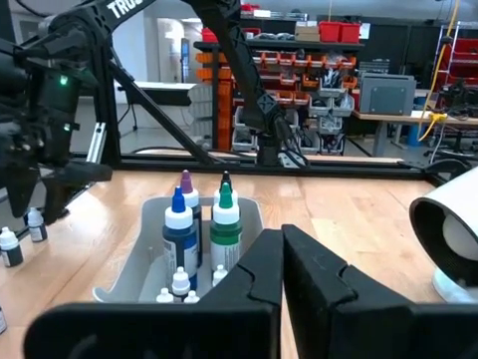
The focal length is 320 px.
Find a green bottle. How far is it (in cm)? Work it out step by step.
Location: (226, 223)
Opposite edges: (211, 227), (241, 227)
Size in pixels = 241 − 211 = 30 px
Real size ≈ 3.1 cm
Depth = focal length × real size ÷ size in pixels = 320 × 3.1 ÷ 30 = 33.1 cm
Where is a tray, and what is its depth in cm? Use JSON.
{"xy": [140, 280], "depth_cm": 34.8}
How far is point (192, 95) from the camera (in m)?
2.598
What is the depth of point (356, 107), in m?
2.253
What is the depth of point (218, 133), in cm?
255.7
